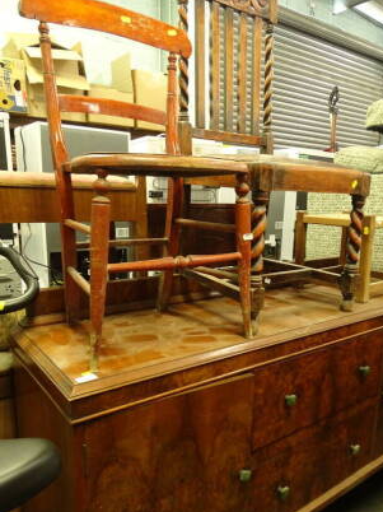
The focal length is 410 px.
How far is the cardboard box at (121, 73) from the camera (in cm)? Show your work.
Endpoints: (124, 53), (124, 92)
True size: about 25.4 cm
Size in pixels = 92 - 53 = 39 px
Distance from the camera = focal length * true size / size in pixels = 410 * 25.4 / 39 = 267.0 cm
